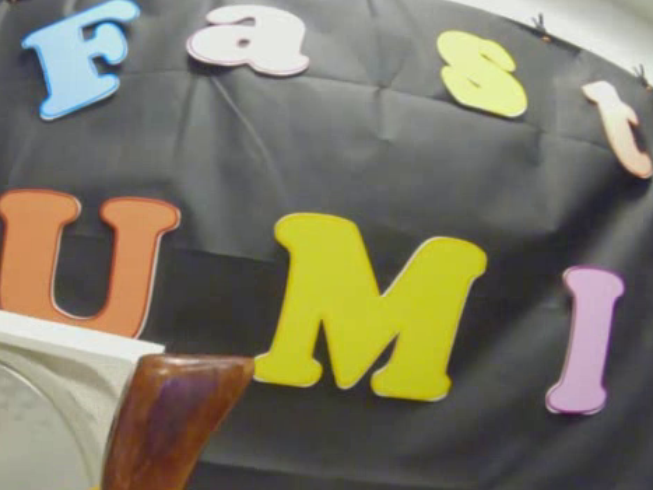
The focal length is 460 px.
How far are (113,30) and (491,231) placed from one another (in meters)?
0.895

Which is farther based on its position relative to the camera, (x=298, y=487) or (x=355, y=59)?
(x=355, y=59)

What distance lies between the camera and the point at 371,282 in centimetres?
75.3

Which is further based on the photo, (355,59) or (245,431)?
(355,59)

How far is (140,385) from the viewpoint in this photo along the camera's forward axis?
0.087 metres

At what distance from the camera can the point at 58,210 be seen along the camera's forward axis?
2.250 feet

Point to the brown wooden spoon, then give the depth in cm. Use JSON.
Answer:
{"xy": [155, 462], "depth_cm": 8.4}

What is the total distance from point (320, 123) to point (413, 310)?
0.394m

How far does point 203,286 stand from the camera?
70.8 cm

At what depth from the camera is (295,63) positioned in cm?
83.9

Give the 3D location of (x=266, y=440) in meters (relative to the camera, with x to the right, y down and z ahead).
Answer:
(-0.080, 0.361, 0.680)

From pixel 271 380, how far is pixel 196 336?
151 mm

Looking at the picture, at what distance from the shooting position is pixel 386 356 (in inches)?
29.52

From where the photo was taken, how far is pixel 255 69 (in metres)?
0.824

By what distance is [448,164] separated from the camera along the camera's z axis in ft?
2.662

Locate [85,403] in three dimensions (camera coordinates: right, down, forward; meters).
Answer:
(-0.127, 0.099, 0.205)

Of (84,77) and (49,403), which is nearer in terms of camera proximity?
(49,403)

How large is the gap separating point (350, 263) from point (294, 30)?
566 mm
